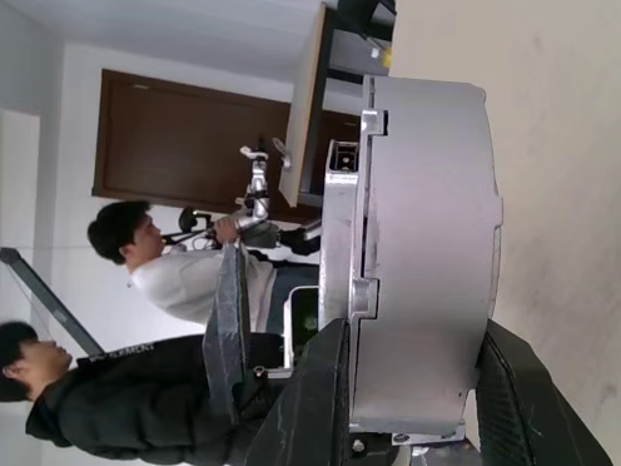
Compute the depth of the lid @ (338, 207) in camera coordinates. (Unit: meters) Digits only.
0.101
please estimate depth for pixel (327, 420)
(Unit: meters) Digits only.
0.069
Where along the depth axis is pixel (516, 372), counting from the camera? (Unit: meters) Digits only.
0.075
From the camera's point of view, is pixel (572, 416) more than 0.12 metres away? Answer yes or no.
no
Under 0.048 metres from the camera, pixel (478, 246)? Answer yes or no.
no
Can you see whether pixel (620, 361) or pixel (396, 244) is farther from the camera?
pixel (620, 361)
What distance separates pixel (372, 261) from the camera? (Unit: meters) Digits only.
0.086
